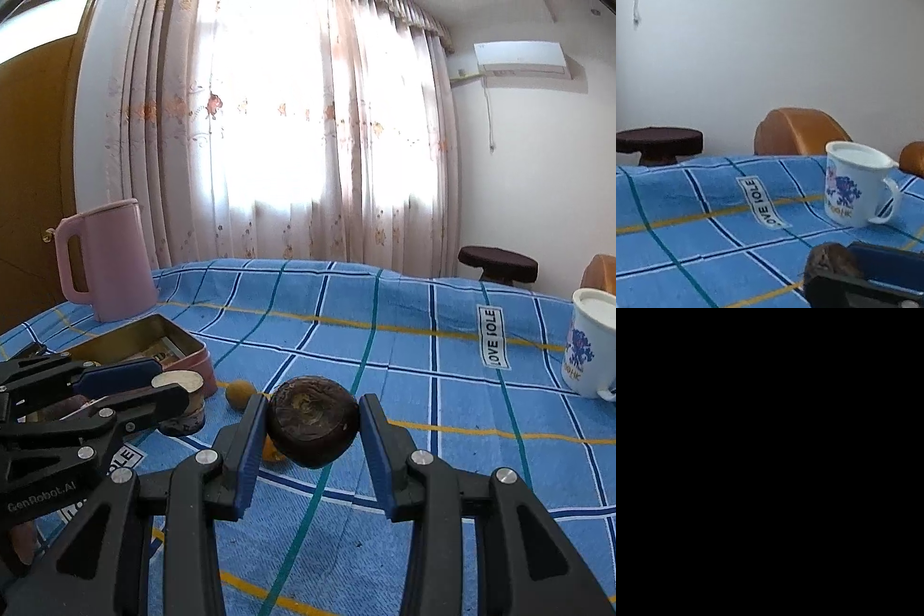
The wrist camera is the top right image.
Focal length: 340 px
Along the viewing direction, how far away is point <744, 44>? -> It's roughly 2.47 meters from the lens.
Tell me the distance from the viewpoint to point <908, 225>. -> About 0.45 meters from the camera.
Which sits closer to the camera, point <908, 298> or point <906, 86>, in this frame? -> Point <908, 298> is closer to the camera.
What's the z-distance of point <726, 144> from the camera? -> About 2.57 meters from the camera.
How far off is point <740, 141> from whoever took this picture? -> Point <740, 141> sits about 2.58 meters away.
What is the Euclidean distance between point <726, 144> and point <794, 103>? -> 0.62 meters or so.
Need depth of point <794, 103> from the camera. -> Approximately 2.60 meters.
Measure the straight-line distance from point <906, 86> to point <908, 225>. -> I'd say 2.57 meters.
